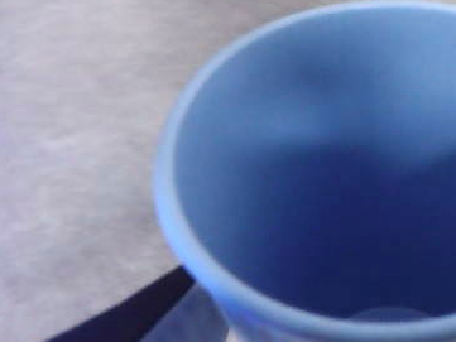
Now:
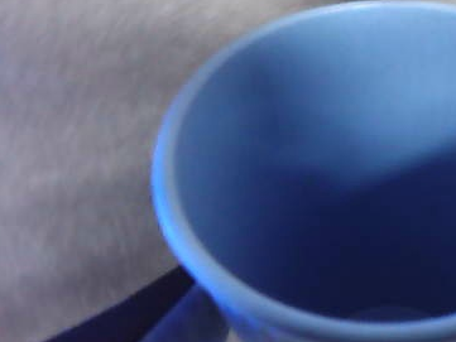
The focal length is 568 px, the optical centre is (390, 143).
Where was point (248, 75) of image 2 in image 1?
moved
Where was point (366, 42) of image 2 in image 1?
moved
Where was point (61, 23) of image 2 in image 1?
out of view
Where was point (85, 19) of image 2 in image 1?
out of view
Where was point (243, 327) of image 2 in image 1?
on the gripper
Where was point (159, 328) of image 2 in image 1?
on the gripper
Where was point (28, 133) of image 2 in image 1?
out of view
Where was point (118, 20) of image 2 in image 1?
out of view
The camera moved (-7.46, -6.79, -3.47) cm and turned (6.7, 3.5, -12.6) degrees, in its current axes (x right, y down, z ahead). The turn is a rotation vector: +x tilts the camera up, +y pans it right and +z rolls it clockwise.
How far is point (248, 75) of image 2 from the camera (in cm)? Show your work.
In image 1: it moved, so can't triangulate
Estimated depth ≈ 10.6 cm
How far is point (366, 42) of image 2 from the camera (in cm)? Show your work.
In image 1: it moved, so can't triangulate
Estimated depth ≈ 11.8 cm
